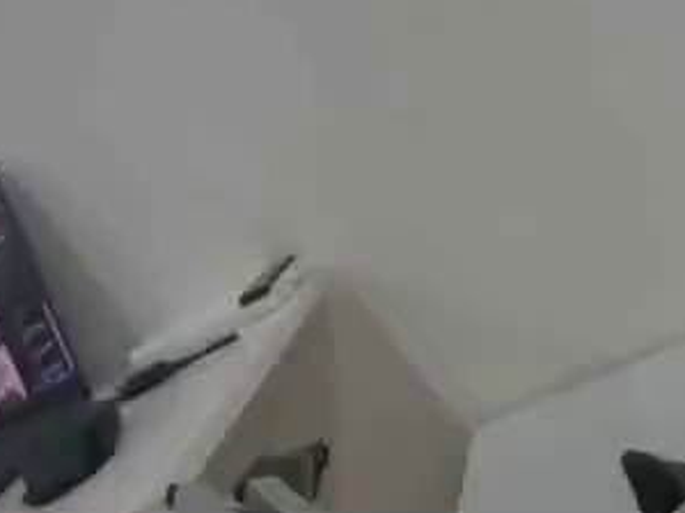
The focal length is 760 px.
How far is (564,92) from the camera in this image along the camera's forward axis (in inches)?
23.62

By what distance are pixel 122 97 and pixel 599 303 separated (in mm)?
464

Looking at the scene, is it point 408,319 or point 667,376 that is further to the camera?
point 408,319

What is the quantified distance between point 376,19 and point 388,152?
0.361ft

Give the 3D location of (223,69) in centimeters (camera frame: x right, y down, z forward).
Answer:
(-10.0, -16.1, 67.4)

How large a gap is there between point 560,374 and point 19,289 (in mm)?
512

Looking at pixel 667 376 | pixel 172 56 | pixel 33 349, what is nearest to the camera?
pixel 667 376

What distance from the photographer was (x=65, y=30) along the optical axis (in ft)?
2.30

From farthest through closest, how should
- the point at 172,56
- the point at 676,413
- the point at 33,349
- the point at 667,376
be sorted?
1. the point at 33,349
2. the point at 172,56
3. the point at 667,376
4. the point at 676,413

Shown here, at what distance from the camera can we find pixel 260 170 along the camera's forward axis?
696mm

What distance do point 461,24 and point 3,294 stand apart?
0.49m

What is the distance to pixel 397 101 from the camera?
64.1cm

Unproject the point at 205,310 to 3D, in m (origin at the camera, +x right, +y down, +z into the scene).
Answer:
(-0.125, 0.051, 0.728)

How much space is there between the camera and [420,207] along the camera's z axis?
0.67 meters

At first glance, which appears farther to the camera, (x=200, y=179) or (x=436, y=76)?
(x=200, y=179)

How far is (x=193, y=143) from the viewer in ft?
2.31

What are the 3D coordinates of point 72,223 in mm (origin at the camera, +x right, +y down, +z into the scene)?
(-256, -31, 766)

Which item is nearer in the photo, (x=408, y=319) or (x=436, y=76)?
(x=436, y=76)

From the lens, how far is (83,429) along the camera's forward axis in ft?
1.75

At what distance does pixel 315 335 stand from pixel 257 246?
0.330 ft

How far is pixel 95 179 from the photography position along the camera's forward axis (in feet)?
2.44

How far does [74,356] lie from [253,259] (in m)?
0.19

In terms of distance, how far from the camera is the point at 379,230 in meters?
0.68
